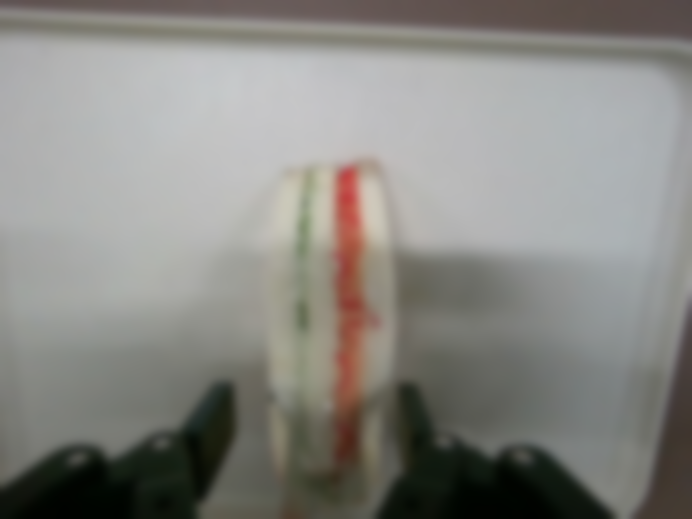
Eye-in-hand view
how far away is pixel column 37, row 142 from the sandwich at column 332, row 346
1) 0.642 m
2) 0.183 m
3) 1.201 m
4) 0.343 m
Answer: 2
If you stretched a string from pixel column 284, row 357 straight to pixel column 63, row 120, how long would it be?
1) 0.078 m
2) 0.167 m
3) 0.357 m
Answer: 2
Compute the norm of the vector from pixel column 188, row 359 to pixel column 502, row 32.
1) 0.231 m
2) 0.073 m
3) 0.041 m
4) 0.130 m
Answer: 1
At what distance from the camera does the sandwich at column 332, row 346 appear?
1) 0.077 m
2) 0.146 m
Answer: 2
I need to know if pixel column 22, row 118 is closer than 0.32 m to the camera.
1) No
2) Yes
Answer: 2
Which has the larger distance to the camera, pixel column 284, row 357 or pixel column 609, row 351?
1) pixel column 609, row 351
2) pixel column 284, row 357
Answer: 1
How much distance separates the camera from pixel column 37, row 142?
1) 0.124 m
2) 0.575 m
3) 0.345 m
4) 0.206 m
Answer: 4
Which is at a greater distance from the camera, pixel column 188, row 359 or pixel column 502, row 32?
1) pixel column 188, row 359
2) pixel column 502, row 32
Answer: 1
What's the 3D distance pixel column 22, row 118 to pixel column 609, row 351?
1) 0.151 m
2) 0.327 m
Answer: 2
